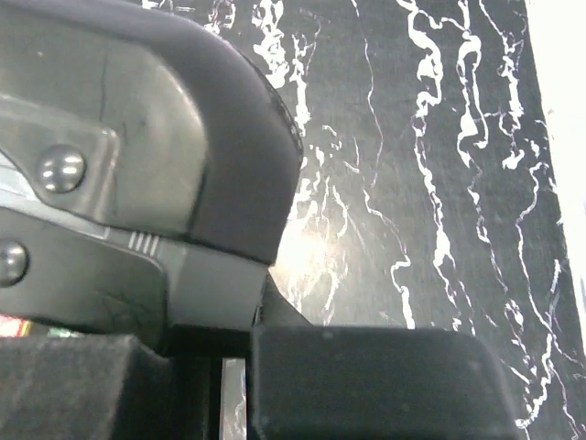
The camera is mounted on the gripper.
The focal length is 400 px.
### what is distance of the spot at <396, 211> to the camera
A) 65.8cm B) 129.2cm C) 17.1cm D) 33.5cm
D

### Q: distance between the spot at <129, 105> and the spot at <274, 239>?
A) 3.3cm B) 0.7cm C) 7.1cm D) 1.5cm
A

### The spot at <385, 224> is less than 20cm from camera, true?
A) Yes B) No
B

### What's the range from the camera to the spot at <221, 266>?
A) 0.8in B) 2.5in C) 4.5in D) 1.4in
B

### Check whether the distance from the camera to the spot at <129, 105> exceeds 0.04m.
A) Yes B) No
A

